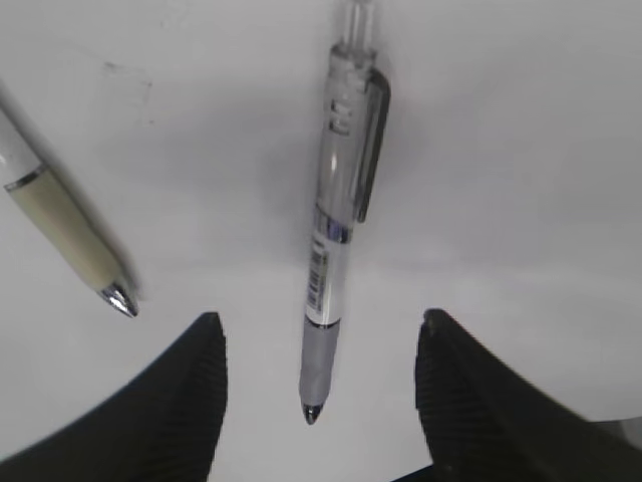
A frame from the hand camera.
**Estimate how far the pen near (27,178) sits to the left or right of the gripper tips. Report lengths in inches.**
3.0 inches left.

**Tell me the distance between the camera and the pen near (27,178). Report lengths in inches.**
5.2 inches.

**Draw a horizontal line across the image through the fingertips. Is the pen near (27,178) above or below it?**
Above.

